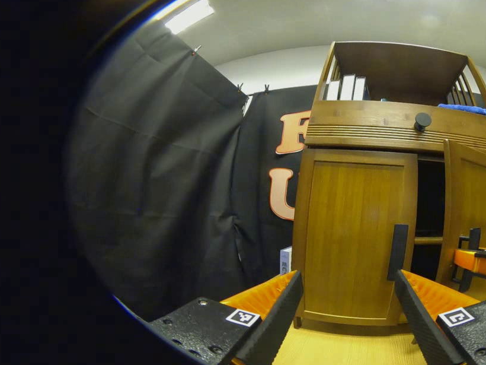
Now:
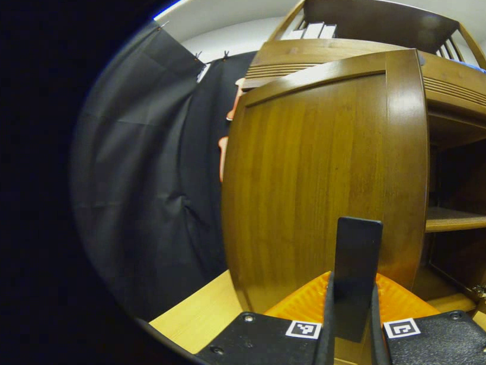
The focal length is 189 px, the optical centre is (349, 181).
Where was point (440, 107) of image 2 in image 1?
[443, 155]
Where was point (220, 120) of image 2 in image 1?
[269, 152]
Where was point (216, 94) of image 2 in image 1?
[262, 127]
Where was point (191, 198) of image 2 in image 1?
[240, 218]
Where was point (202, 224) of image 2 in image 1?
[248, 240]
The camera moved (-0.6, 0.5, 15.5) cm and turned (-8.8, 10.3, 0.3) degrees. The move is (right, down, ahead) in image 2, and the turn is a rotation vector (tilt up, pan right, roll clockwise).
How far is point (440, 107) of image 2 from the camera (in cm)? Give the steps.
Match in image 1: (443, 155)
Lens distortion: too large to triangulate
Depth by eye ≈ 28.7 cm
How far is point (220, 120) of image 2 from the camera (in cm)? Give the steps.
Match in image 1: (269, 152)
Lens distortion: too large to triangulate
Depth by eye ≈ 76.0 cm
